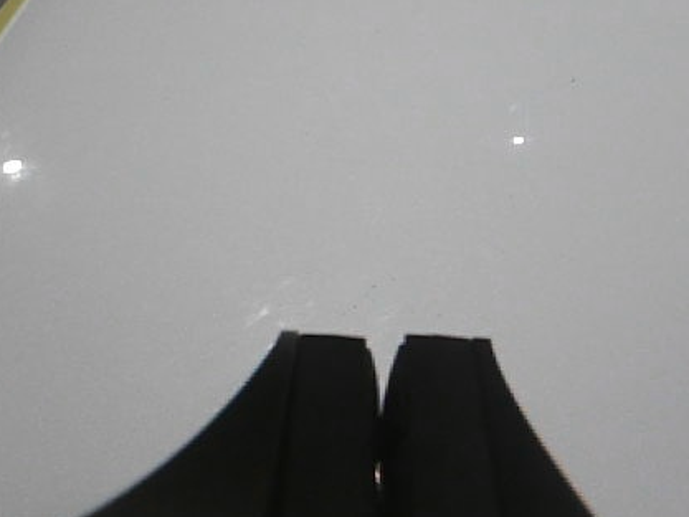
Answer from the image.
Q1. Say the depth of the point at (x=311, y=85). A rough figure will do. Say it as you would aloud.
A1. sixty-one centimetres

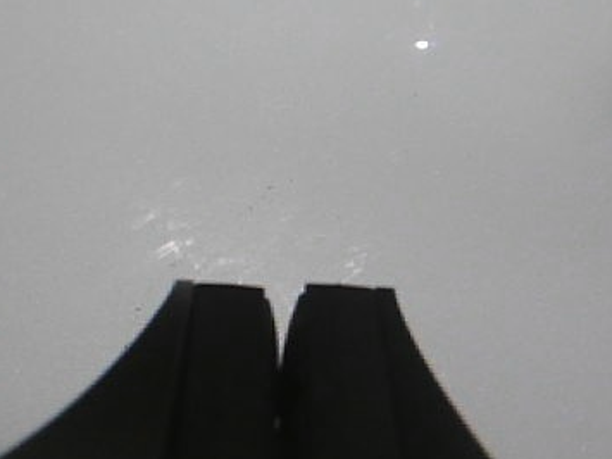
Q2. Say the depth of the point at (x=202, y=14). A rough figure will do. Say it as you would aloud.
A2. fifty-six centimetres

